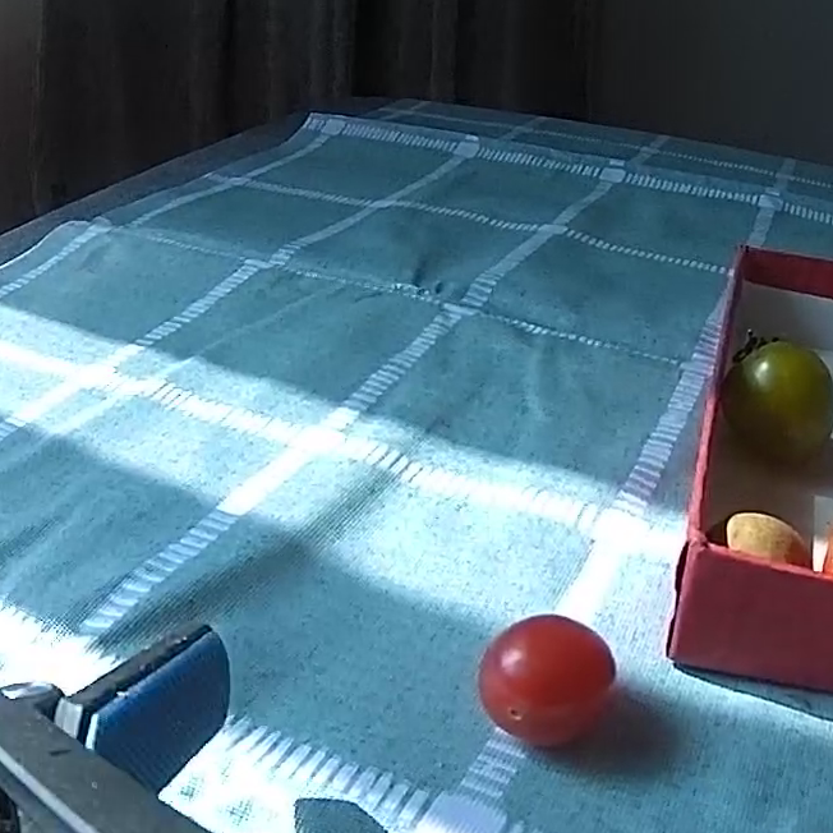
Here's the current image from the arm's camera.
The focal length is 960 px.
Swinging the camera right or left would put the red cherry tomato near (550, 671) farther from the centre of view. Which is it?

Left.

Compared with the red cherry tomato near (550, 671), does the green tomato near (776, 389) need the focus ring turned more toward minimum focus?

No.

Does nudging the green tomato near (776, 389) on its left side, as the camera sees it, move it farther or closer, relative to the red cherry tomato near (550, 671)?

Farther.

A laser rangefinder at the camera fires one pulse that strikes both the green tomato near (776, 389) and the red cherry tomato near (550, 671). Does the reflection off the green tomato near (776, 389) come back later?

Yes.

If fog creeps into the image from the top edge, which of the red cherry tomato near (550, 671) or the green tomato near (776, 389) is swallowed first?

The green tomato.

